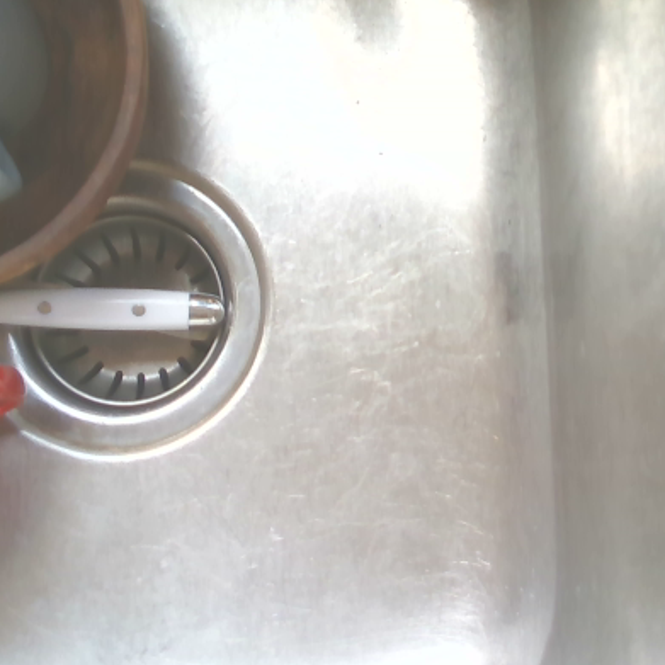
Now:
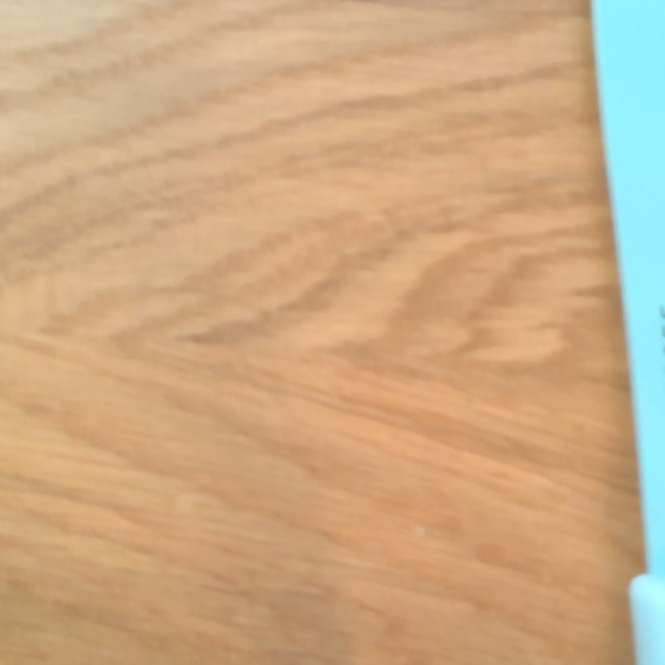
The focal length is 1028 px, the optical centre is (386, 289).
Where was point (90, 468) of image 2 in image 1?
out of view
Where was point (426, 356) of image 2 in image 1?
out of view
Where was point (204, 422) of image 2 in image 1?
out of view
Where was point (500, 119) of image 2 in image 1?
out of view
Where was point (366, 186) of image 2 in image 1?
out of view
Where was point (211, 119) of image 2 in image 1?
out of view
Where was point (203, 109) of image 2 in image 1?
out of view
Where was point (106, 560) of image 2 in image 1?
out of view
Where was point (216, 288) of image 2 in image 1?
out of view
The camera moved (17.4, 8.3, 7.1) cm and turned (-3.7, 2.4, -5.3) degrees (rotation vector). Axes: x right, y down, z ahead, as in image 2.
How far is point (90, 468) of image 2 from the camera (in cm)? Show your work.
In image 1: out of view, so can't triangulate
Estimated depth ~ 13.9 cm
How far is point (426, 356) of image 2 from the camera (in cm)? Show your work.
In image 1: out of view, so can't triangulate
Estimated depth ~ 14.1 cm
